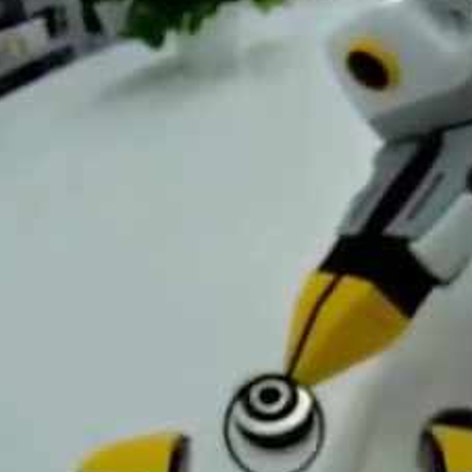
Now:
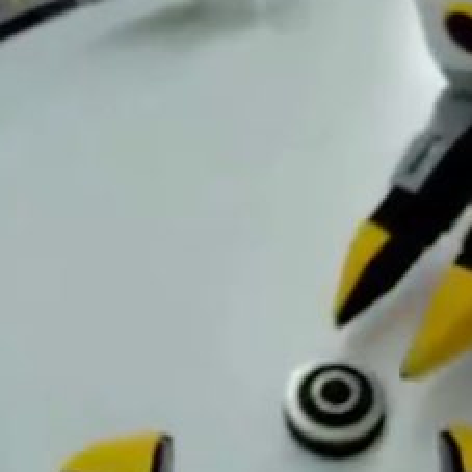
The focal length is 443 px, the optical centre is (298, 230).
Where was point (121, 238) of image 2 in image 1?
[113, 282]
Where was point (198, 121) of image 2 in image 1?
[180, 176]
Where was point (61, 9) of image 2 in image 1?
[58, 62]
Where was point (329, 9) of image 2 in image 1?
[306, 56]
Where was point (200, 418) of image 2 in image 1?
[173, 425]
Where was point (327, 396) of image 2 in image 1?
[268, 403]
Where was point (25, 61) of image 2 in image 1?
[26, 118]
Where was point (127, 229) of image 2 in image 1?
[118, 275]
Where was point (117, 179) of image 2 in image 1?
[109, 232]
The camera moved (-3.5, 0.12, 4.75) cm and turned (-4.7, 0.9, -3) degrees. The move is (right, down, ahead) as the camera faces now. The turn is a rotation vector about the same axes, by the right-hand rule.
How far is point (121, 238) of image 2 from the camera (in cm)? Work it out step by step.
Same point in image 1: (113, 282)
Lens distortion: too large to triangulate
Depth by eye ≈ 27.8 cm
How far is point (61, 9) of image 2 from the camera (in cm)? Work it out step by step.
Same point in image 1: (58, 62)
Lens distortion: too large to triangulate
Depth by eye ≈ 212.3 cm
